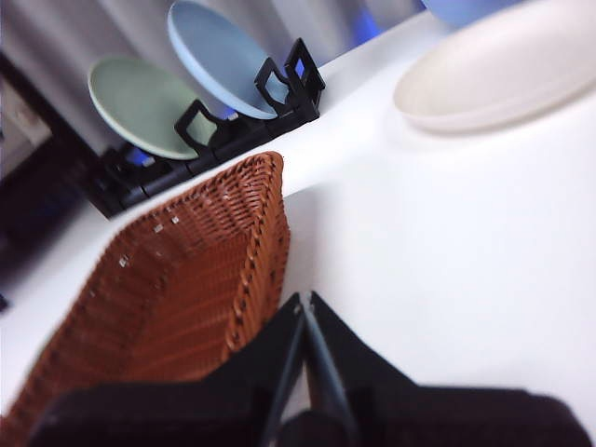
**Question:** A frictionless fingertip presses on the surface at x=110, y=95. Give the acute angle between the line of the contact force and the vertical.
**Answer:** 79°

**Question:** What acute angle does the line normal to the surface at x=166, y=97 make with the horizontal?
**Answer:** 24°

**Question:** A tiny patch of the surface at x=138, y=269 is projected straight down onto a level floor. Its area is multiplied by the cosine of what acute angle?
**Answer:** 77°

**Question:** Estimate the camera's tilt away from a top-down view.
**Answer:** 60°

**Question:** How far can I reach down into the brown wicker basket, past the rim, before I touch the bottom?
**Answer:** 2.3 inches

